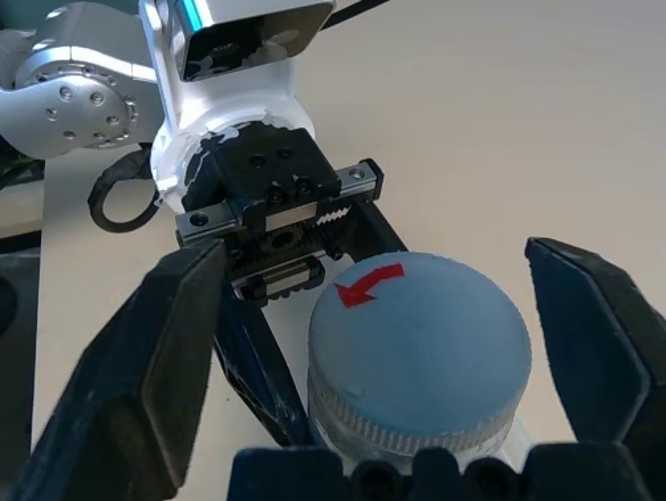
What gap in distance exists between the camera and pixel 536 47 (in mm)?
647

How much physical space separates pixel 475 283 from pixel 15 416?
1.154 metres

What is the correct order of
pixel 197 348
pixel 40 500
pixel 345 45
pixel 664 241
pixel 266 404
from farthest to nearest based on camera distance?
pixel 345 45
pixel 664 241
pixel 266 404
pixel 197 348
pixel 40 500

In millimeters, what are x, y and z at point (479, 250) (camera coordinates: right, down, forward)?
(114, 0, 406)

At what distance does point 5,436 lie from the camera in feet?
3.279

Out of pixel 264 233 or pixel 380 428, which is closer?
pixel 380 428

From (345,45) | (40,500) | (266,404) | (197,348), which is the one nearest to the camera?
(40,500)

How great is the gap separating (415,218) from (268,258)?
0.842ft

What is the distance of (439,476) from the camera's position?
0.062 m

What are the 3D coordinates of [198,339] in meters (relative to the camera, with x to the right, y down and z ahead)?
(-0.026, 0.017, 0.102)

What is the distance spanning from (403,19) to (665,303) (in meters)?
0.497

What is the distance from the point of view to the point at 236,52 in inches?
6.16

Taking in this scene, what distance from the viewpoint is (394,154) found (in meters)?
0.486

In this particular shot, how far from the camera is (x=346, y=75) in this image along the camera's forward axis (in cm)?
58.5

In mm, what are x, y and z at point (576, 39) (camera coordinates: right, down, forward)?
(318, -276, 665)

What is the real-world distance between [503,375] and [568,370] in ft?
0.049

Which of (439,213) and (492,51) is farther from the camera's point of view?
(492,51)

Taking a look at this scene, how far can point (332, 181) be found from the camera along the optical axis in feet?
0.572

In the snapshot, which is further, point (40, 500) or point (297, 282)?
point (297, 282)

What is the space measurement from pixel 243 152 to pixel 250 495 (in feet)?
0.445

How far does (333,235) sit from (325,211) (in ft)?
0.051

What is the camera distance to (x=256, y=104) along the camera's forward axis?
0.193 metres

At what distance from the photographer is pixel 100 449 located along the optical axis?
0.234ft
